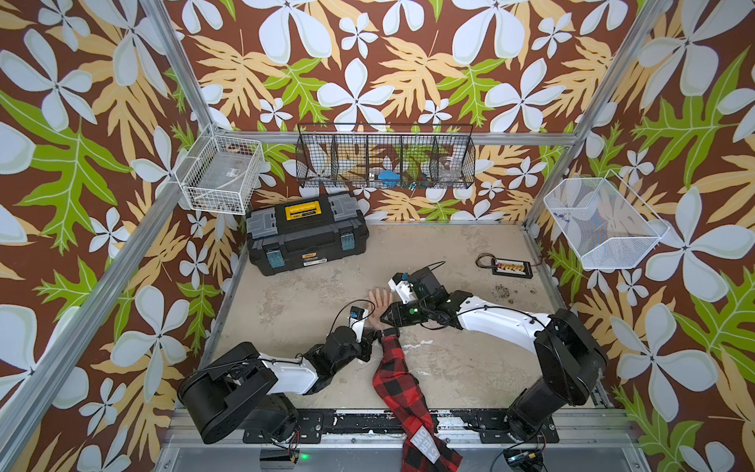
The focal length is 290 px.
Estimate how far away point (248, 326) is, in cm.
93.1
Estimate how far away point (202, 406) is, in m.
0.436
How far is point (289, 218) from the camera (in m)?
1.000
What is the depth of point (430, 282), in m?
0.694
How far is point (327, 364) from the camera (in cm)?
68.9
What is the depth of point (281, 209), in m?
1.024
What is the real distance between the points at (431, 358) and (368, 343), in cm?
23.1
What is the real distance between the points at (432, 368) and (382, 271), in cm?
38.0
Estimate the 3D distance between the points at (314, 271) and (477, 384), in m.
0.658
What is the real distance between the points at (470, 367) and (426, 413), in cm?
20.2
